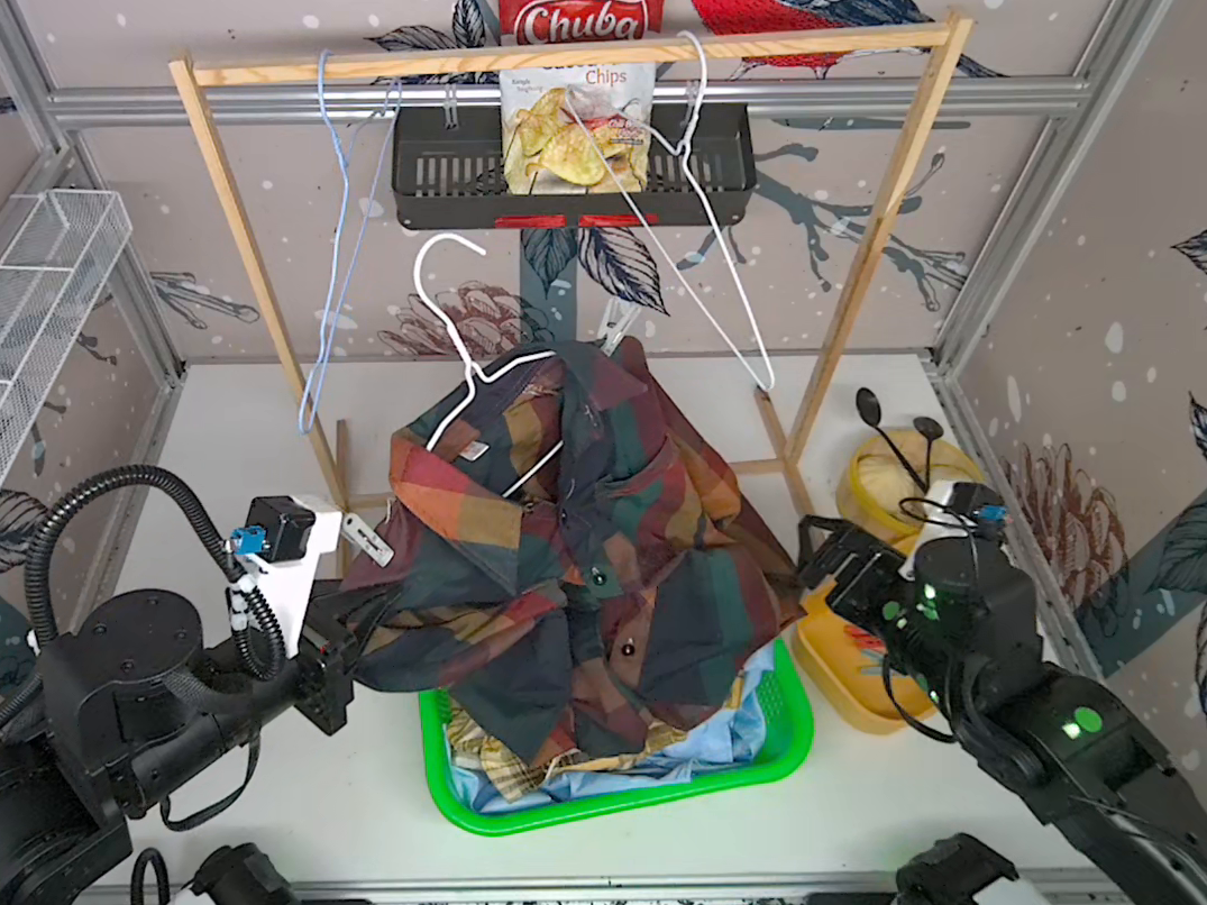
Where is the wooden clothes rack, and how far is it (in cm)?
(317, 427), 94.3 cm
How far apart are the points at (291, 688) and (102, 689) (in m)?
0.133
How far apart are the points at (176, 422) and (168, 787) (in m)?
0.818
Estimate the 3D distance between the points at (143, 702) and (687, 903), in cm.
61.2
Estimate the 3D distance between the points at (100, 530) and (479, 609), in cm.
68.2
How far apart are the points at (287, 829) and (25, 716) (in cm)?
46.2
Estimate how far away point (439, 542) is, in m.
0.565
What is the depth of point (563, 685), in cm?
73.7
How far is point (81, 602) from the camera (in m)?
1.040
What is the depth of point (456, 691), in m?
0.730
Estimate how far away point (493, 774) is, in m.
0.770
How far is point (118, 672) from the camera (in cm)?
38.6
